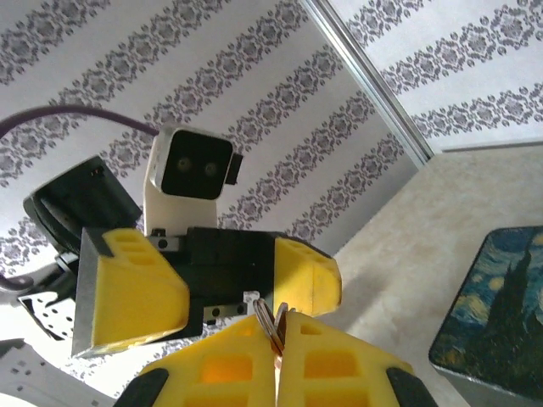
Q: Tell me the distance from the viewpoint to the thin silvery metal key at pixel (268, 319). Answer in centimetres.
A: Around 8.4 cm.
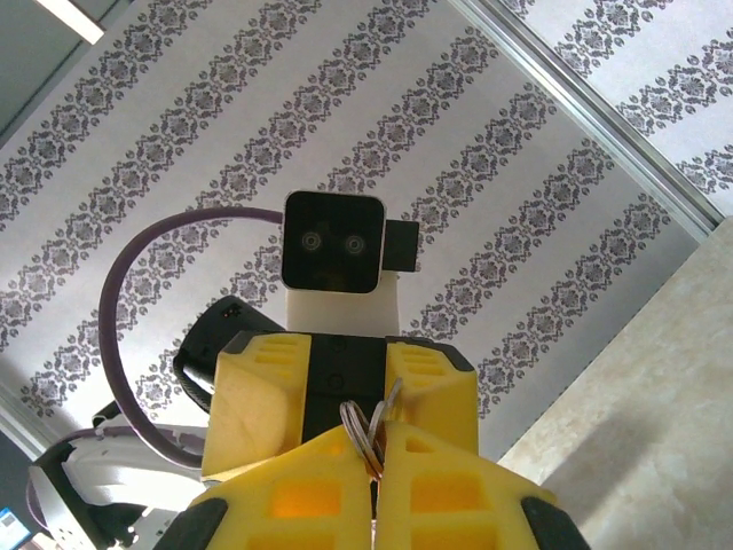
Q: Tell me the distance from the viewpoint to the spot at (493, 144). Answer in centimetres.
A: Around 75.0 cm.
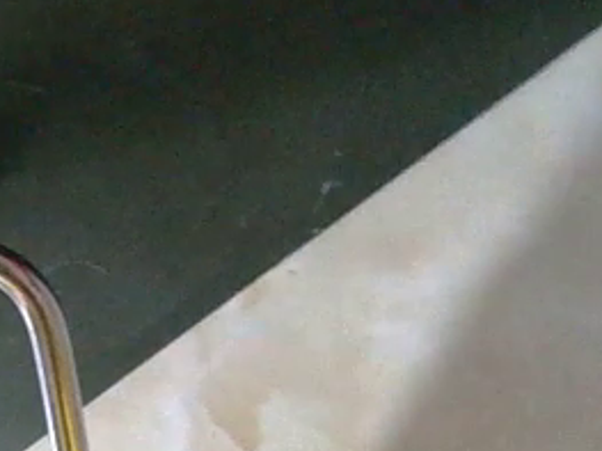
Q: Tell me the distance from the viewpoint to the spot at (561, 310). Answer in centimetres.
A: Around 10.5 cm.
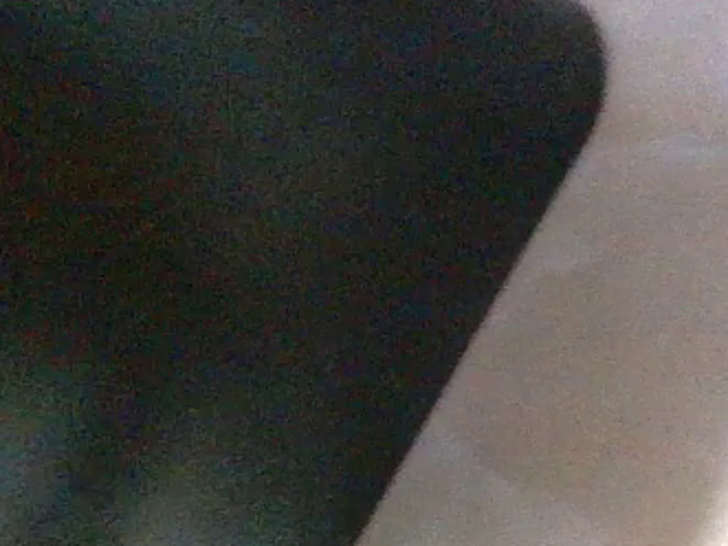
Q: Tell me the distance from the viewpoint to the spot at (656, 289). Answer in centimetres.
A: Around 9.2 cm.
